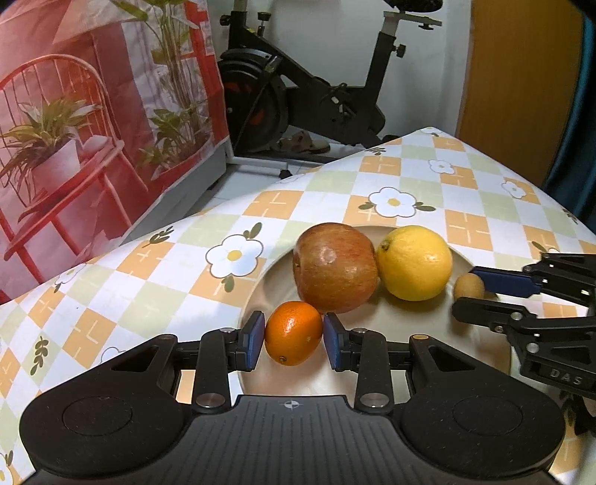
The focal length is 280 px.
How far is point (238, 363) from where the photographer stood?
9.8 cm

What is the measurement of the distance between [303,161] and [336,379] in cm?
111.4

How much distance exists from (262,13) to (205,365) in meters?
1.101

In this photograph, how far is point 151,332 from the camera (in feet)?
0.652

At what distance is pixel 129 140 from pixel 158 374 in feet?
2.520

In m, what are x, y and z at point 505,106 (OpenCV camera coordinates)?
(0.510, -0.350, 0.455)

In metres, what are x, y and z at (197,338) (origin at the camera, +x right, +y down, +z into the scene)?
(-0.071, 0.064, 0.194)

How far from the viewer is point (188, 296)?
0.724ft

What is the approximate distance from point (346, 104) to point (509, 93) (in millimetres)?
564

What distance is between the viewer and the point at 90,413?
1.76 inches

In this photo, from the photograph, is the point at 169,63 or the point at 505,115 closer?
the point at 505,115

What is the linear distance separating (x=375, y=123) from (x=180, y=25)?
2.528ft

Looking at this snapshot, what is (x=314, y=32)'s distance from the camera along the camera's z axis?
2.932 feet

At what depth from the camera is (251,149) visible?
1.163 meters

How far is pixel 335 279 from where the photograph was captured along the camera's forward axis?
16.4cm

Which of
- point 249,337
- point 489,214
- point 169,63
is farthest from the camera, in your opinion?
point 169,63

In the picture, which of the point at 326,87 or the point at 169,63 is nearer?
the point at 169,63

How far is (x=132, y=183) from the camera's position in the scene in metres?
0.676

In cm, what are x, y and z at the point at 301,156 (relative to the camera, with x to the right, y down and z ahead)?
(3.6, -41.7, 117.8)

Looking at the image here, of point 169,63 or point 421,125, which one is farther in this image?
point 421,125

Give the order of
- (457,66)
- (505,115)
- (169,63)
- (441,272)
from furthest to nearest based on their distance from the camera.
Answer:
(457,66) → (169,63) → (505,115) → (441,272)

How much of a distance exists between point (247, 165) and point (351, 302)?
1.120 metres

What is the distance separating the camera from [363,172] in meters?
0.320
